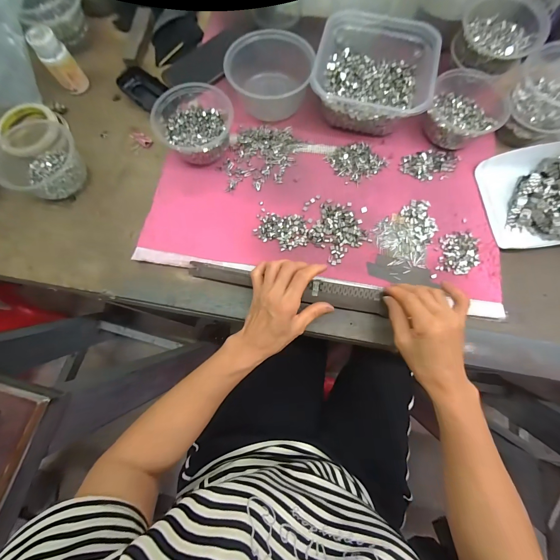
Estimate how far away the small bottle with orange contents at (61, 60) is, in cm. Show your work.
Opposite edges: (32, 26), (83, 93)
Physical size ~ 13.9 cm
Size in the image = sqrt((83 - 32)**2 + (93 - 26)**2) = 84 px
Focal length ~ 280 px
Depth = focal length * physical size / size in the image = 280 * 13.9 / 84 = 46.3 cm
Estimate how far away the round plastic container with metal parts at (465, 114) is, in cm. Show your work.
Opposite edges: (424, 115), (509, 114)
Physical size ~ 13.3 cm
Size in the image = sqrt((509 - 424)**2 + (115 - 114)**2) = 85 px
Depth = focal length * physical size / size in the image = 280 * 13.3 / 85 = 43.8 cm
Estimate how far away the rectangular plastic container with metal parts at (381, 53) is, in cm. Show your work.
Opposite edges: (311, 73), (438, 72)
Physical size ~ 20.1 cm
Size in the image = sqrt((438 - 311)**2 + (73 - 72)**2) = 127 px
Depth = focal length * physical size / size in the image = 280 * 20.1 / 127 = 44.3 cm
